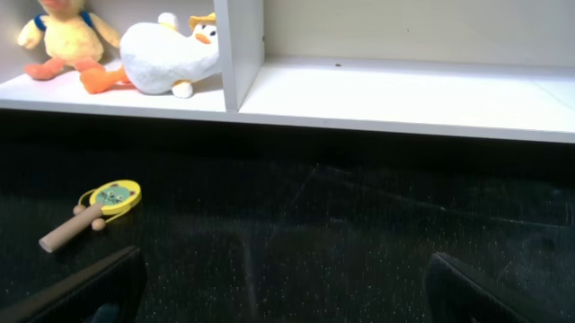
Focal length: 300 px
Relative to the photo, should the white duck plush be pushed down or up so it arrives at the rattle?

down

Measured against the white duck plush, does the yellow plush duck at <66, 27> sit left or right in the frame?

left

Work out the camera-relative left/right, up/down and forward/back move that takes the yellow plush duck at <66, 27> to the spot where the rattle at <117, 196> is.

right 9.7 cm, down 21.1 cm and back 5.5 cm

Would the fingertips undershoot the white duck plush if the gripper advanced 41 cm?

no

